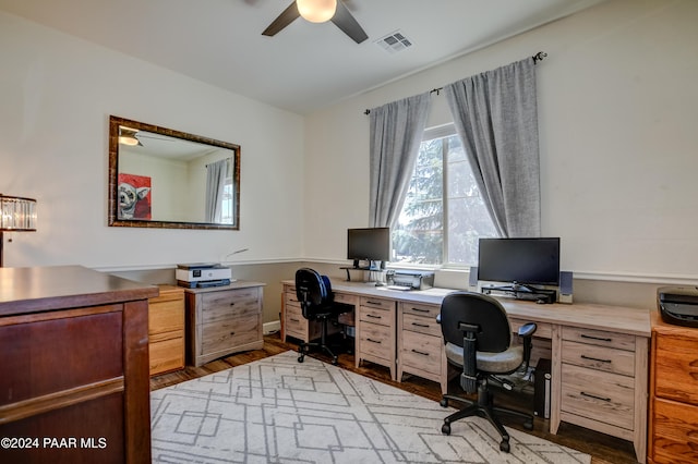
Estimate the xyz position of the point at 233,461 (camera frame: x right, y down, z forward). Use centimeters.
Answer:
(-67, 134, 196)

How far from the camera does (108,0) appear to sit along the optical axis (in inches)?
101

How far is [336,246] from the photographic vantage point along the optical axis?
4.54 meters

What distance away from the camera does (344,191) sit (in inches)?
175

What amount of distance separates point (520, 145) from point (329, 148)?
2.50m

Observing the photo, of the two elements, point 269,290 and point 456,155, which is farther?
point 269,290

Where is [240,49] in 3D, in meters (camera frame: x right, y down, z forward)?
(-1.05, -1.76, 3.25)

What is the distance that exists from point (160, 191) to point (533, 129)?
12.1ft

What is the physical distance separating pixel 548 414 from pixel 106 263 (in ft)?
12.9

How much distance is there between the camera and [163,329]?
3184mm

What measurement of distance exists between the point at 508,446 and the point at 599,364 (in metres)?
0.75

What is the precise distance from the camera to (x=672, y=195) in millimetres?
2350

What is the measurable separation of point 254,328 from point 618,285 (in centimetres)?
345

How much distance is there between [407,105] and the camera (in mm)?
3742

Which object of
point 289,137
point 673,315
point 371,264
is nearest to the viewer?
point 673,315

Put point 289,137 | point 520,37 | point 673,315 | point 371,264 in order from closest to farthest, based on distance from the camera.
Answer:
point 673,315, point 520,37, point 371,264, point 289,137

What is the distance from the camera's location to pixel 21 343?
771 mm

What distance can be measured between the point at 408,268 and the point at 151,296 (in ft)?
10.0

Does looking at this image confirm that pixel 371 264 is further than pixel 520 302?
Yes

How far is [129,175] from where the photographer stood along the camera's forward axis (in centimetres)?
337

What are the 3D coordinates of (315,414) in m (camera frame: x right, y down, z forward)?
(-0.24, 1.34, 2.48)

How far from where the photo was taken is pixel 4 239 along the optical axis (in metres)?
2.67

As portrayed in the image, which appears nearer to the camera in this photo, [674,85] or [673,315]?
[673,315]
